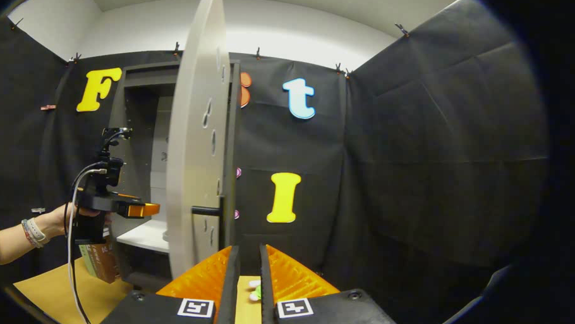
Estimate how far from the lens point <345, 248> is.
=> approximately 1.005 metres
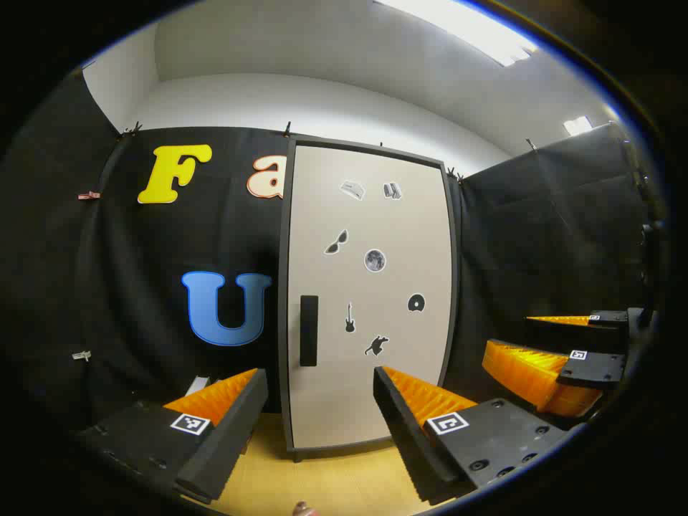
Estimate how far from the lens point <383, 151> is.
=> approximately 0.506 metres
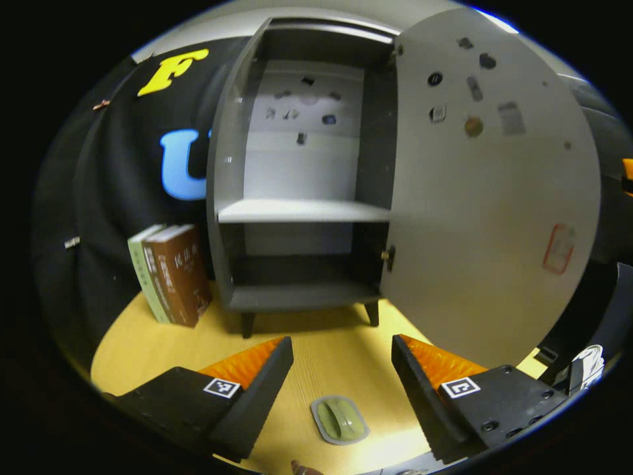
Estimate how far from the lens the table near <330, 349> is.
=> approximately 0.416 metres
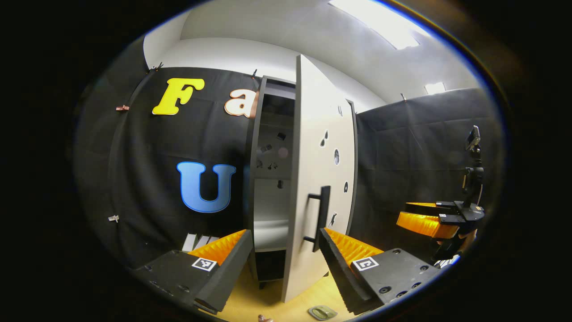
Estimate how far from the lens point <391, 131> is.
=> approximately 1.027 metres
